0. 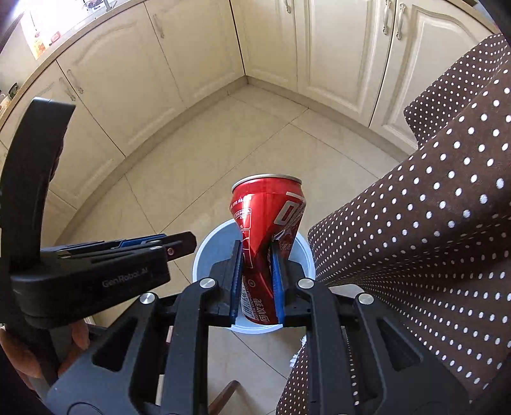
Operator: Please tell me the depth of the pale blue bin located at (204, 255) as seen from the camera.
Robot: About 401 millimeters.
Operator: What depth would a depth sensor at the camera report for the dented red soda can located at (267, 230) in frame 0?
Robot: About 118 millimeters.
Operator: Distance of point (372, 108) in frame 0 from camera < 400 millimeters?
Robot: No.
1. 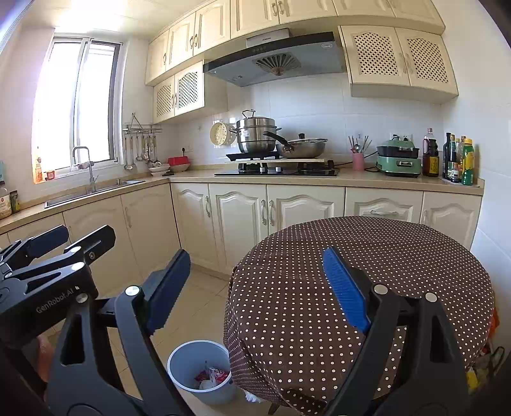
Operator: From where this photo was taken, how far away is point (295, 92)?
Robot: About 1357 millimeters.
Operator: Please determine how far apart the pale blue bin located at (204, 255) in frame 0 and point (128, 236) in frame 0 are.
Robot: About 560 millimeters.
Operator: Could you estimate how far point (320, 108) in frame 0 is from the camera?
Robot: About 892 millimeters.
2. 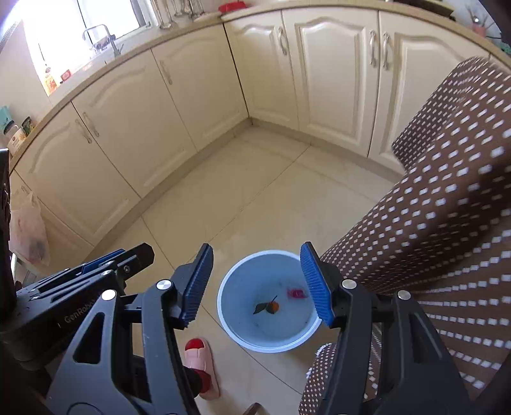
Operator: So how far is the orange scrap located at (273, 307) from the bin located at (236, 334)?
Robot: About 256 millimeters.
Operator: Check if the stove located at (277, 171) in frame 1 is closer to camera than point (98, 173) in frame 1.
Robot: Yes.
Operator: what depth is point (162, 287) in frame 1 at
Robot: About 78 millimeters.
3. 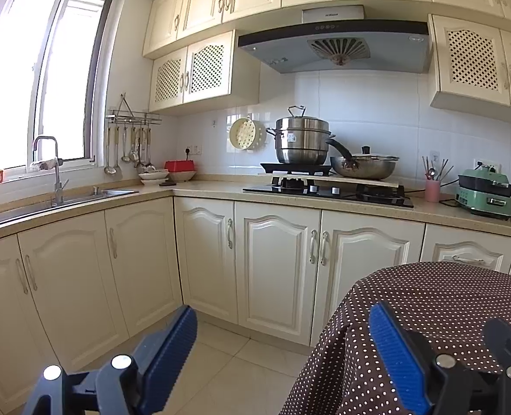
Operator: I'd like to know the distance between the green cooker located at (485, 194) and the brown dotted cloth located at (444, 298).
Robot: About 710 millimeters.
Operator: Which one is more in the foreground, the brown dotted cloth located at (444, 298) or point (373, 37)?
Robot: The brown dotted cloth located at (444, 298).
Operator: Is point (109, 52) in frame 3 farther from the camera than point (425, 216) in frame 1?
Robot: Yes.
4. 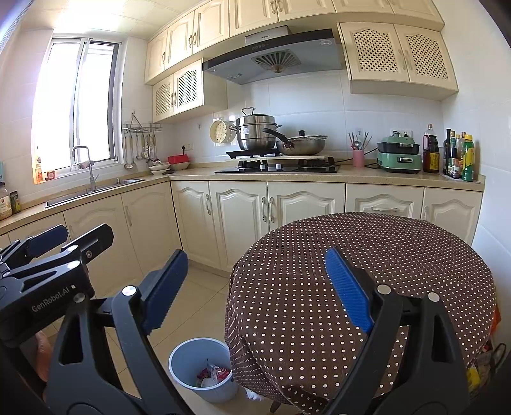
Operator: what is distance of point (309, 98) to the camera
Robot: About 1312 millimeters.
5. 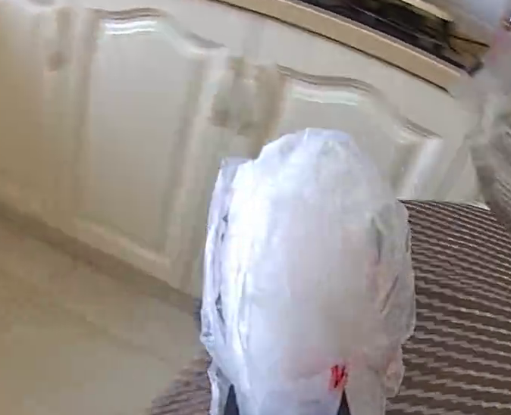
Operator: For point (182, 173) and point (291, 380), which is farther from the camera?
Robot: Point (182, 173).
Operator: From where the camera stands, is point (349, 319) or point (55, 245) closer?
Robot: Point (349, 319).
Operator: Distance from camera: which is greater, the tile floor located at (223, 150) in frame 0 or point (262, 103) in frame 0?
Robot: Point (262, 103) in frame 0.
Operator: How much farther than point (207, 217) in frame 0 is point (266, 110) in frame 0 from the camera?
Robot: About 266 millimeters.
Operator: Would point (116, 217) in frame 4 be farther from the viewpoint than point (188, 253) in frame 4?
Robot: No.
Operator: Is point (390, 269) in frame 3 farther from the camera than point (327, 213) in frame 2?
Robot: No.
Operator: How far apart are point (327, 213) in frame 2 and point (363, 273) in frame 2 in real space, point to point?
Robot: About 627 millimeters.
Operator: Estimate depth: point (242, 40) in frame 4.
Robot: About 1084 millimeters.
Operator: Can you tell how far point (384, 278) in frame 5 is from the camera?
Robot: About 110 millimeters.
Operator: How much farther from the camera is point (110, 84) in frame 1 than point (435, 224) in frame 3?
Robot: 540 millimeters.
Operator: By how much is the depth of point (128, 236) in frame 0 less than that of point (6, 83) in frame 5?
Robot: 276 millimeters.
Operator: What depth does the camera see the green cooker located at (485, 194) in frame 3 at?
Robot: About 756 millimeters.
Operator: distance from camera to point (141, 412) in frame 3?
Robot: About 58 millimeters.
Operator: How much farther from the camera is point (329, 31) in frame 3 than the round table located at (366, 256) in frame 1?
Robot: 589 millimeters.
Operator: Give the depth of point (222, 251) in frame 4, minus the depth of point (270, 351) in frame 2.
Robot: 1012 millimeters.
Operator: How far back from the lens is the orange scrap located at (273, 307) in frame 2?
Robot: About 576 millimeters.
